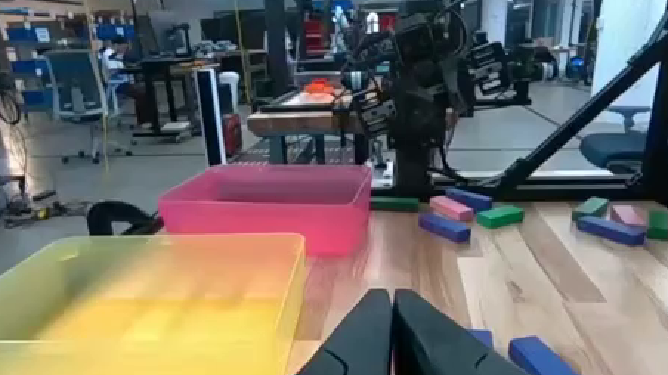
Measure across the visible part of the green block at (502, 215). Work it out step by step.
Real size ≈ 6.3 cm
Opposite edges: (478, 222), (522, 211)
Size in pixels = √((522 − 478)² + (222 − 211)²) = 45 px
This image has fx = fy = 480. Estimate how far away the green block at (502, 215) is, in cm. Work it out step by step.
Distance from the camera = focal length × real size ÷ size in pixels = 480 × 6.3 ÷ 45 = 67.2 cm
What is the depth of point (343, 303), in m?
0.475
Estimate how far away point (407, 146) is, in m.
0.724
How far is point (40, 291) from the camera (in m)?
0.450
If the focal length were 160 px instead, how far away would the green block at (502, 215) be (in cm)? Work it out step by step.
Distance from the camera = focal length × real size ÷ size in pixels = 160 × 6.3 ÷ 45 = 22.4 cm
